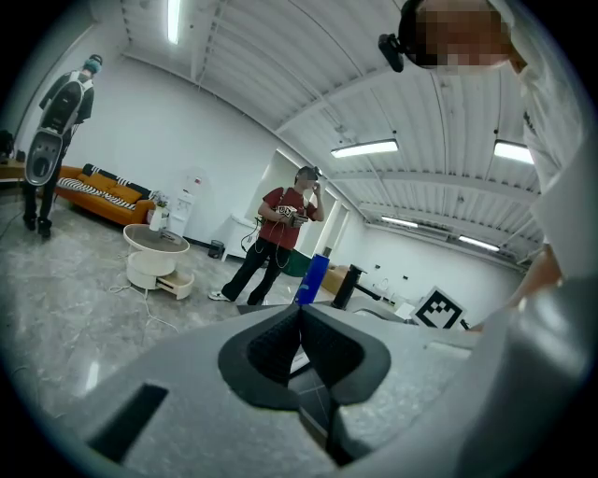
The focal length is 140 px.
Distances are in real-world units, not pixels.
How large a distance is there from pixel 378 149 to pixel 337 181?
2.243 m

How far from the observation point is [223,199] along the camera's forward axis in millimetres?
2499

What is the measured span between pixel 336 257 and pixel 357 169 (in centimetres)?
317.4

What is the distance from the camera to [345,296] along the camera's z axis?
508 millimetres

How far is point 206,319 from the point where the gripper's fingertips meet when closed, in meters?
1.354

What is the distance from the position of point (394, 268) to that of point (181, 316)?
5.883 m

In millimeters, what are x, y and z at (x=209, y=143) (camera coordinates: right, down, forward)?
(-1654, -1713, 2061)

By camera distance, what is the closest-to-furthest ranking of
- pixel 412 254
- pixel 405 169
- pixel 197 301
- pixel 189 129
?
pixel 197 301 < pixel 189 129 < pixel 405 169 < pixel 412 254

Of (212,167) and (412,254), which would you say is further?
(412,254)

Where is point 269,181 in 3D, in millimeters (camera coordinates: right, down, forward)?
(-672, -1221, 2997)

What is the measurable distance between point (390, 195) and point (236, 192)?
12.507ft

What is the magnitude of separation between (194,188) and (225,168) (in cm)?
72.6

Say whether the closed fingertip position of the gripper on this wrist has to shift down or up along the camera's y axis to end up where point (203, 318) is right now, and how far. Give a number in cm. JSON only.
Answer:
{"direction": "down", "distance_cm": 65.4}

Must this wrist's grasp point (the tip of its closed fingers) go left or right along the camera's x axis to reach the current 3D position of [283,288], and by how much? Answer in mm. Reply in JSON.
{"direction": "left", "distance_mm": 295}

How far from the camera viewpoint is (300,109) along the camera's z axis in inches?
74.96

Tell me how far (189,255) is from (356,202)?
4.860 metres

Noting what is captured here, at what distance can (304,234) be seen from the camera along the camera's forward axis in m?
3.953

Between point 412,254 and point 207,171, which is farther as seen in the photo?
point 412,254

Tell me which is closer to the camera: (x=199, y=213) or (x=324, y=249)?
(x=199, y=213)

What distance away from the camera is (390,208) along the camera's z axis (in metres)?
3.960

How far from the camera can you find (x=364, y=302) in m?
0.722

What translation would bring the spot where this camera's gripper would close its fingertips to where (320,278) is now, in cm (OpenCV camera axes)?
(3.7, 3.7, 18.0)

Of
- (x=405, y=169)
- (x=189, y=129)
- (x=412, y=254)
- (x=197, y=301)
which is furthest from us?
(x=412, y=254)

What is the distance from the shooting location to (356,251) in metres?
5.784

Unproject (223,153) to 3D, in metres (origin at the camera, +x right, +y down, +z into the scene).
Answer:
(-1.440, -1.571, 2.268)

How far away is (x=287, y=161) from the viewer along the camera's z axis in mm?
3119

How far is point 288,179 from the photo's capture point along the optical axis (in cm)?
328.0
